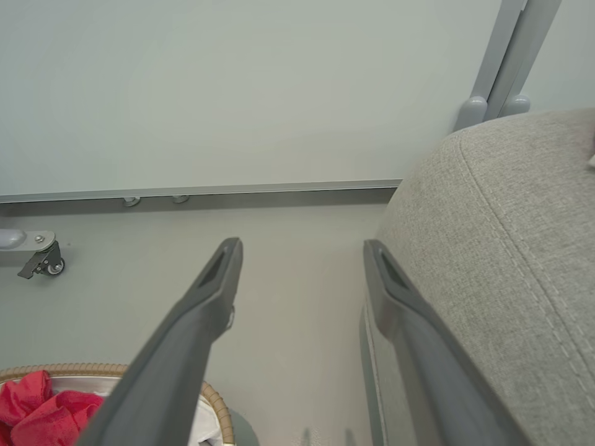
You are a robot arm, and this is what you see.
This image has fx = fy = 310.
Q1. Depth of the spot at column 410, row 70 from the viewer?
1. 162.5 centimeters 2. 23.4 centimeters 3. 85.2 centimeters 4. 44.6 centimeters
A1. 4. 44.6 centimeters

Q2. Quick one: depth of the spot at column 70, row 242?
1. 107.6 centimeters 2. 61.5 centimeters
A2. 2. 61.5 centimeters

Q3. What's the camera's distance to the spot at column 250, row 393?
1. 40.8 centimeters 2. 85.7 centimeters
A3. 1. 40.8 centimeters

Q4. The spot at column 255, row 70 vs the spot at column 491, row 259: how much deeper into the scene is the first?
1. 27.7 centimeters 2. 13.0 centimeters 3. 2.8 centimeters 4. 6.1 centimeters
A4. 1. 27.7 centimeters

Q5. Between the spot at column 72, row 291 and the spot at column 281, row 266, how far is it?
1. 38.1 centimeters 2. 96.7 centimeters 3. 60.7 centimeters 4. 23.9 centimeters
A5. 1. 38.1 centimeters

Q6. Judging from the image, how far is the spot at column 255, row 70 from the spot at column 491, row 259?
1. 69.6 centimeters 2. 23.7 centimeters 3. 13.8 centimeters 4. 40.6 centimeters
A6. 4. 40.6 centimeters

